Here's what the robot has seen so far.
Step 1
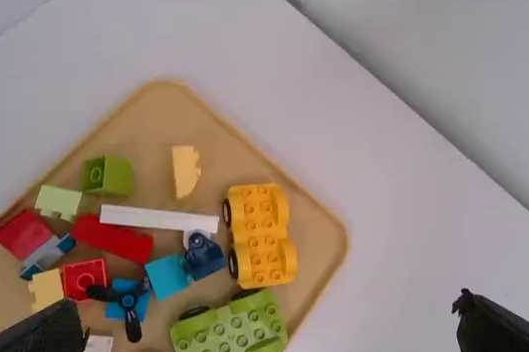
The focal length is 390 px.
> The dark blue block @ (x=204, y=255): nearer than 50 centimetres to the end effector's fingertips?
Yes.
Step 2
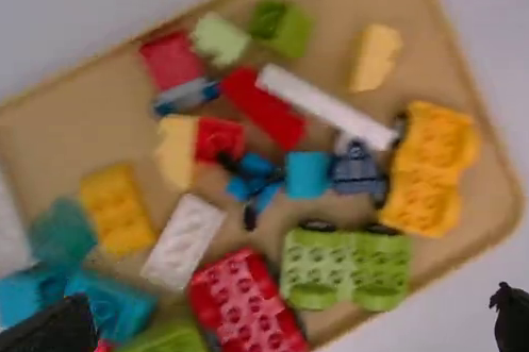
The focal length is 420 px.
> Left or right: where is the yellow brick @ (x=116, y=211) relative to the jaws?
Left.
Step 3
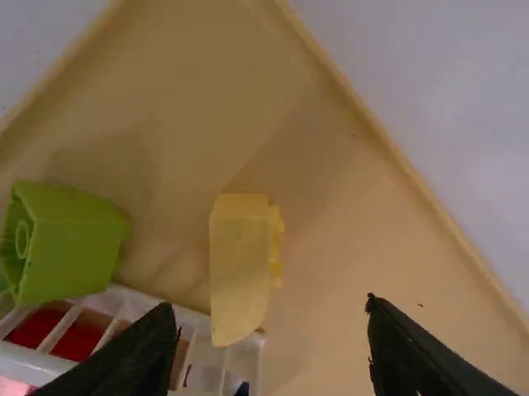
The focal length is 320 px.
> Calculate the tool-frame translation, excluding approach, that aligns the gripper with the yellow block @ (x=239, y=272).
Left 1.2 centimetres and up 0.2 centimetres.
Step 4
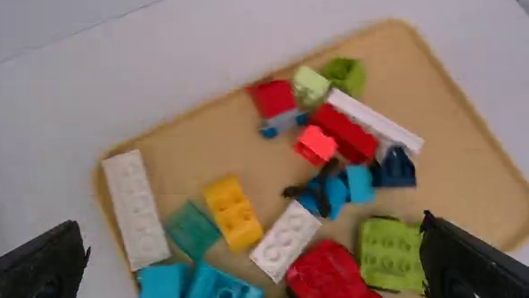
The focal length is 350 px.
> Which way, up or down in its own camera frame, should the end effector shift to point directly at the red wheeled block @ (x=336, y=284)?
Down.
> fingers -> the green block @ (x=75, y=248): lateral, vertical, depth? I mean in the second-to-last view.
Left 6.8 centimetres, up 1.0 centimetres and forward 2.2 centimetres.
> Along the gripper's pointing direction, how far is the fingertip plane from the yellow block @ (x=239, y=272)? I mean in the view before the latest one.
Approximately 1.9 centimetres.
